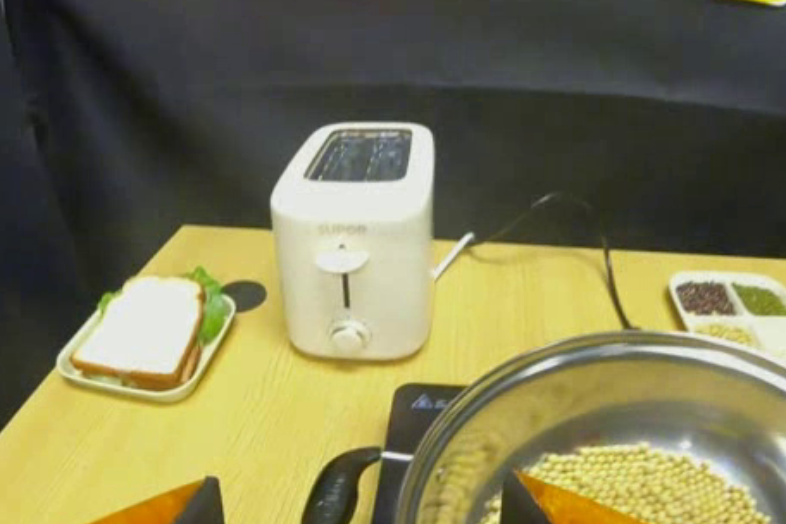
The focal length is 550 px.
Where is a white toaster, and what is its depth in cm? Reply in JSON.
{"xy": [354, 242], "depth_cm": 38.7}
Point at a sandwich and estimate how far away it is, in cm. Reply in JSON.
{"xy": [143, 333], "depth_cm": 42.0}
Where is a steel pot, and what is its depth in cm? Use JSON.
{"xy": [742, 414], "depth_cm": 27.4}
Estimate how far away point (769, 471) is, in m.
0.25
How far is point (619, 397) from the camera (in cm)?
29.5
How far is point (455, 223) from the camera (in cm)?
66.7
